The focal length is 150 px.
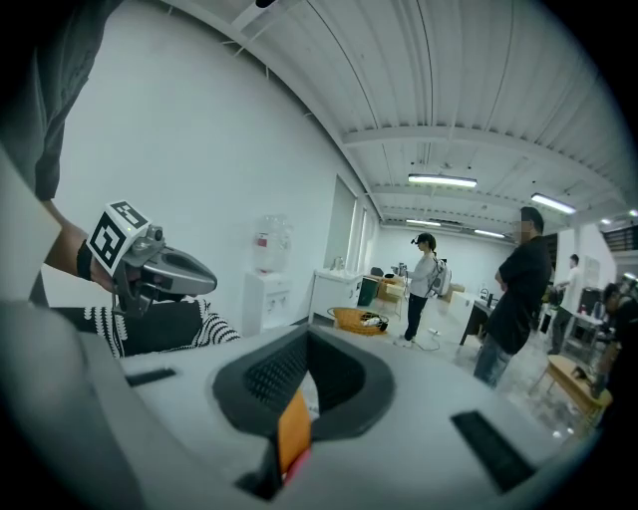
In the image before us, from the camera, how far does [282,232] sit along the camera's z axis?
3.834ft

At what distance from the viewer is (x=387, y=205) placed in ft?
15.11

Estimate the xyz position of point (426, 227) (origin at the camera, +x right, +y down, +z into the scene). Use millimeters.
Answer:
(3803, -901, 4339)

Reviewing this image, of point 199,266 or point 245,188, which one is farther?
point 245,188

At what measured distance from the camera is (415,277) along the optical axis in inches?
70.34

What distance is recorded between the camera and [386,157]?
2.32 m

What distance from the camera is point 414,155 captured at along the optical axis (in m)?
2.04

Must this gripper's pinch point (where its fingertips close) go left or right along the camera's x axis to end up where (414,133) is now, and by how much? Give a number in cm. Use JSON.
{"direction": "right", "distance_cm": 129.7}

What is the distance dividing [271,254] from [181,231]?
2.083 feet

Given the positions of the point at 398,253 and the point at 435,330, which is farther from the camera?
the point at 398,253

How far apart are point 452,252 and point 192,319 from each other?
253.50 inches

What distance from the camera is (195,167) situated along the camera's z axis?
73.3cm

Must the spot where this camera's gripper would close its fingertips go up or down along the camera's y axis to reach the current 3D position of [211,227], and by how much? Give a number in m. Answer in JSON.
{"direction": "up", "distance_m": 0.235}

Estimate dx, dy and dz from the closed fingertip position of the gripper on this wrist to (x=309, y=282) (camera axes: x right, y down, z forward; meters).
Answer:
(-0.034, 0.329, 1.936)

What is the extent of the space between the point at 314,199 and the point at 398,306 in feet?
11.12

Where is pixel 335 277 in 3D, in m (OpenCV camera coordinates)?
(0.305, 0.307, 1.991)

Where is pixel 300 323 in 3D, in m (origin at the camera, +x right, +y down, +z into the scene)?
(-0.167, 0.965, 2.011)

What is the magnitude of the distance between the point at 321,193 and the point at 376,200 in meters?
2.96

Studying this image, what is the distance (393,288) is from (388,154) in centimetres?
256.2

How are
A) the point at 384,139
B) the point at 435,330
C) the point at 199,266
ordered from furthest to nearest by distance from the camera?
the point at 435,330, the point at 384,139, the point at 199,266

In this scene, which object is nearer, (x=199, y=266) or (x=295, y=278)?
(x=199, y=266)

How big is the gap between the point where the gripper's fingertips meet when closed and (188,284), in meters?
0.18

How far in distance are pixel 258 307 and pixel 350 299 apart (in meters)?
1.56

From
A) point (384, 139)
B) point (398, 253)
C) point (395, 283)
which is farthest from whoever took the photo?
point (398, 253)

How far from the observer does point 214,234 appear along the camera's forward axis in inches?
36.83

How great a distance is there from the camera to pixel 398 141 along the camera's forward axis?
159.0cm

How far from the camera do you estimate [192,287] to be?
0.596ft
